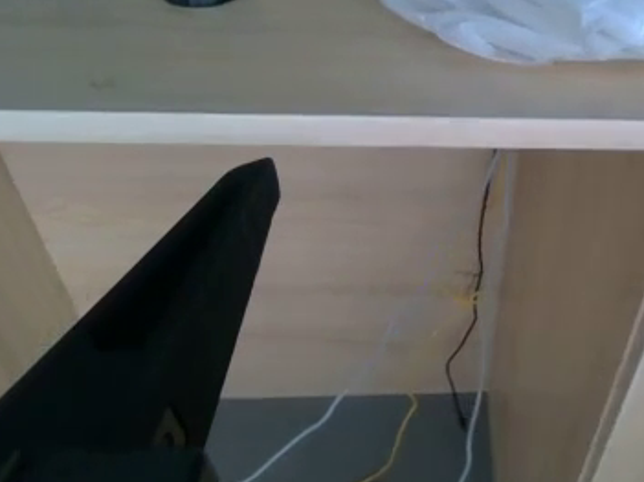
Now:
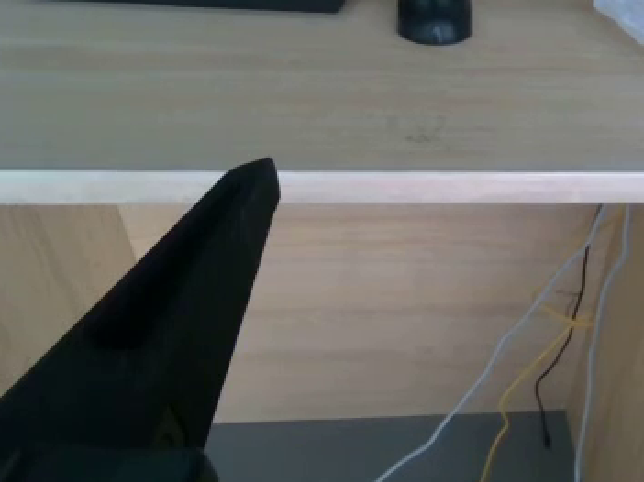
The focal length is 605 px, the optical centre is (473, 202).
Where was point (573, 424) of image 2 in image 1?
[483, 405]
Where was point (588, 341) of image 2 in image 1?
[489, 322]
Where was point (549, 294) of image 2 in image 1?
[447, 274]
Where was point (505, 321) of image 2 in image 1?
[409, 302]
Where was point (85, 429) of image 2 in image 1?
on the gripper
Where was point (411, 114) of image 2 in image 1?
[113, 63]
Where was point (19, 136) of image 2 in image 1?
out of view
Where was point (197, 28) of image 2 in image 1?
out of view
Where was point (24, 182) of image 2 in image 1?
out of view
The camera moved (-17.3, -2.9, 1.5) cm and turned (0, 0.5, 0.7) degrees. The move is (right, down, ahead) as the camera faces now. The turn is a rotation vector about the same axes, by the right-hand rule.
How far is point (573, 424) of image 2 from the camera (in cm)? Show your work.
Match in image 1: (483, 405)
Lens distortion: small
With the camera's turn undone = (483, 405) rotated by (0, -0.5, -0.7) degrees = (480, 405)
Disparity in x = 480 − 573 = -93 px
Pixels from centre = 480 − 473 = 7 px
Depth = (focal length × move right − pixels from centre × move ahead) ÷ disparity = (605 × (-17.3) − 7 × 1.5) ÷ (-93) = (-10466.5 − 10.5) ÷ (-93) = -10477 ÷ (-93) = 112.7 cm
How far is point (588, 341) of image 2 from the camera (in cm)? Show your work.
Match in image 1: (489, 322)
Lens distortion: small
With the camera's turn undone = (489, 322) rotated by (0, -0.5, -0.7) degrees = (485, 322)
Disparity in x = 485 − 588 = -103 px
Pixels from centre = 485 − 473 = 12 px
Depth = (focal length × move right − pixels from centre × move ahead) ÷ disparity = (605 × (-17.3) − 12 × 1.5) ÷ (-103) = (-10466.5 − 18) ÷ (-103) = -10484.5 ÷ (-103) = 101.8 cm
